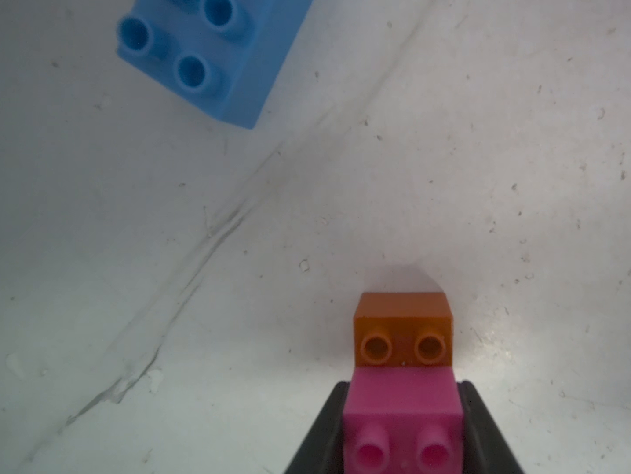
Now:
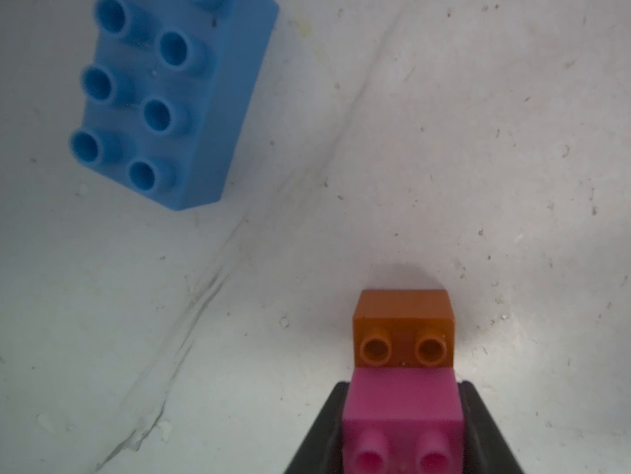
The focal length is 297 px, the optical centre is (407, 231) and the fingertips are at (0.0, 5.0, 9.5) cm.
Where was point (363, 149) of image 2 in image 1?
[408, 91]
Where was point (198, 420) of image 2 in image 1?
[194, 370]
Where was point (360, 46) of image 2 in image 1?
out of view
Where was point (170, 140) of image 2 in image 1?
[224, 42]
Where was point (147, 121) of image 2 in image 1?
[206, 14]
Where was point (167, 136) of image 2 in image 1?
[223, 35]
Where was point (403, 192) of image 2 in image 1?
[442, 139]
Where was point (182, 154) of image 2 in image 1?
[233, 62]
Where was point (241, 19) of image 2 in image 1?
out of view
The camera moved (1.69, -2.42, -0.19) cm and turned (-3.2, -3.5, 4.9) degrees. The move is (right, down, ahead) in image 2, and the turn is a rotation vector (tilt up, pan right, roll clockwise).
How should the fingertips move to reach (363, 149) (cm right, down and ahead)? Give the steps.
Same point in image 1: (408, 91)
Lens distortion: small
Corrected for the turn = (408, 91) rotated by (3.2, 3.5, -4.9) degrees = (413, 70)
Parallax in y = 70 - 149 = -79 px
Pixels from centre = 70 - 231 = -161 px
Depth = (focal length * move down - pixels from centre * move ahead) / parallax = (297 * (-2.42) - (-161) * (-0.19)) / (-79) = (-718.74 - 30.59) / (-79) = -749.33 / (-79) = 9.5 cm
Right of the camera ≈ -1.4 cm
Down from the camera ≈ -2.4 cm
Offset = (right, down, depth) - fingertips = (-1.4, -2.4, 9.5) - (0.0, 5.0, 9.5) = (-1.4, -7.4, 0.0) cm
Between the fingers? no
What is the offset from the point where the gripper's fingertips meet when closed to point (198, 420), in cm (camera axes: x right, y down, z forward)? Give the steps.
Same point in image 1: (194, 370)
Lens distortion: small
Corrected for the turn = (194, 370) rotated by (3.2, 3.5, -4.9) degrees = (236, 361)
Parallax in y = 361 - 420 = -59 px
Pixels from centre = 361 - 231 = 130 px
Depth = (focal length * move down - pixels from centre * move ahead) / parallax = (297 * (-2.42) - 130 * (-0.19)) / (-59) = (-718.74 - (-24.7)) / (-59) = -694.04 / (-59) = 11.8 cm
Right of the camera ≈ -8.3 cm
Down from the camera ≈ 7.0 cm
Offset = (right, down, depth) - fingertips = (-8.3, 7.0, 11.8) - (0.0, 5.0, 9.5) = (-8.3, 2.0, 2.3) cm
Between the fingers? no
